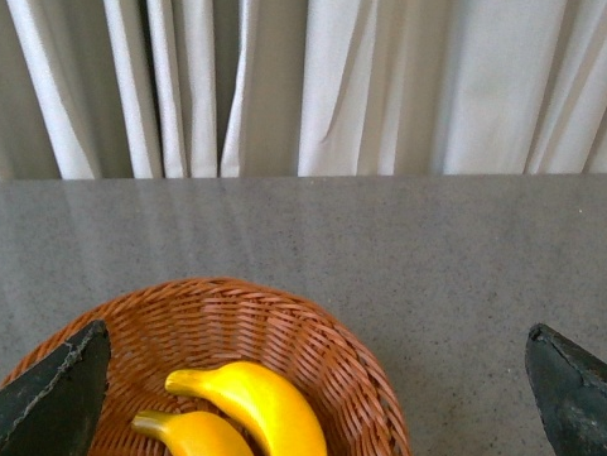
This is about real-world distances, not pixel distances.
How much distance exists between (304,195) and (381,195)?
0.304 feet

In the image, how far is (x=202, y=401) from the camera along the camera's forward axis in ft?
1.11

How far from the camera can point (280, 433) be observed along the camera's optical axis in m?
0.28

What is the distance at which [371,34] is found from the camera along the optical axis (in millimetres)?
530

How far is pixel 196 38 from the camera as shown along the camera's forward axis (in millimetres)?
540

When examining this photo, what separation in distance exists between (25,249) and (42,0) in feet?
0.88

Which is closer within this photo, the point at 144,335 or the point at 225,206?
the point at 144,335

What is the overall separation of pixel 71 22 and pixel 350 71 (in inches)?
12.77

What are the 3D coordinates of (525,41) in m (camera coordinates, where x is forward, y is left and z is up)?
(0.544, -0.236, 0.199)

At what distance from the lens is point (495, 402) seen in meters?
0.37

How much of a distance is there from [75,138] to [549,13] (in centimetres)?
55.2

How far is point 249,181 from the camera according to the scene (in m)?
0.64

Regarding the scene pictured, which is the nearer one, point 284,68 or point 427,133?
point 284,68

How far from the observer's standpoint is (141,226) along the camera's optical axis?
0.55 m

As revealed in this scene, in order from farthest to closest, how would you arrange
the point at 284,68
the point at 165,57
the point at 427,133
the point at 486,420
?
the point at 427,133 > the point at 284,68 > the point at 165,57 > the point at 486,420

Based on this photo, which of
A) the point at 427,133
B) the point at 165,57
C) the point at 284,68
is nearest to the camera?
the point at 165,57

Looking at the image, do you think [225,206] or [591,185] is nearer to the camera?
[225,206]

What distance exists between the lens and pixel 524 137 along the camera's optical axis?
0.61 meters

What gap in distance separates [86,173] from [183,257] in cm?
23.2

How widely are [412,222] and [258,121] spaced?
8.84 inches

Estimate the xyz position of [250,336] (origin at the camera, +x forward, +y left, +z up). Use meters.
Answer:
(0.367, 0.039, -0.079)

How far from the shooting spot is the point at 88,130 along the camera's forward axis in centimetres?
62.2

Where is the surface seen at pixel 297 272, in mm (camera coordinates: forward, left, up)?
(489, 7, -43)
